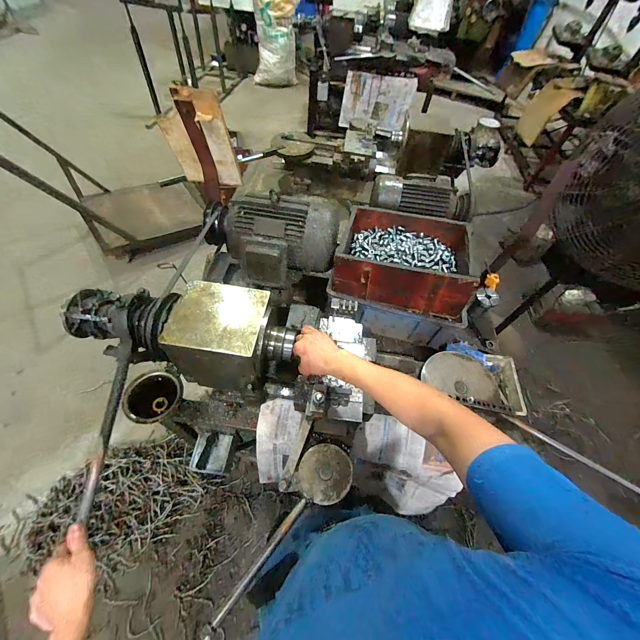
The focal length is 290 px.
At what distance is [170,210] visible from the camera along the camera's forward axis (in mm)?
2147

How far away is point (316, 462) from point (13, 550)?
142.9cm

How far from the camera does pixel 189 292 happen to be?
1.957 ft

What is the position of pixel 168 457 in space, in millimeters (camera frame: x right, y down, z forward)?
(-666, 605, 1271)

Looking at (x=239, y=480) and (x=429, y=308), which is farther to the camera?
(x=239, y=480)

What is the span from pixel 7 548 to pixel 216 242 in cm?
144.4

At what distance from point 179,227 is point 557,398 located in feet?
8.90

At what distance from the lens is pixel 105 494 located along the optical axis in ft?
3.73

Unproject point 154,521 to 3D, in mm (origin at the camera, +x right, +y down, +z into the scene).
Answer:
(-663, 806, 1158)

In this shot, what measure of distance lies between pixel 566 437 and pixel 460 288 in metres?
1.55

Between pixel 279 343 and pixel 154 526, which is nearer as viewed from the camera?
pixel 279 343

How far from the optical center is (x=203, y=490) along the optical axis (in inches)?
48.99

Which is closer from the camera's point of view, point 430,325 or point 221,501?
point 430,325

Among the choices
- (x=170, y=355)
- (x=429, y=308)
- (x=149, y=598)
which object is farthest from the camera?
(x=149, y=598)

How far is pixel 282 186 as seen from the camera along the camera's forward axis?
140.6 centimetres

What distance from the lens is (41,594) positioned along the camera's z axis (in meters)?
0.37

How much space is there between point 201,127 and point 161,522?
4.677 ft

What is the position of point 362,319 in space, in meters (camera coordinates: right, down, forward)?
(0.132, -0.001, 0.893)

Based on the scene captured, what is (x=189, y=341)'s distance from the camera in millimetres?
529

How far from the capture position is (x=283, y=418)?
0.75 meters

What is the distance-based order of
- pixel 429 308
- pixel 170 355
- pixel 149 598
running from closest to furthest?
1. pixel 170 355
2. pixel 429 308
3. pixel 149 598

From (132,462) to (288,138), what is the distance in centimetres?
152.6

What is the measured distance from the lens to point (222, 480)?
4.178 feet
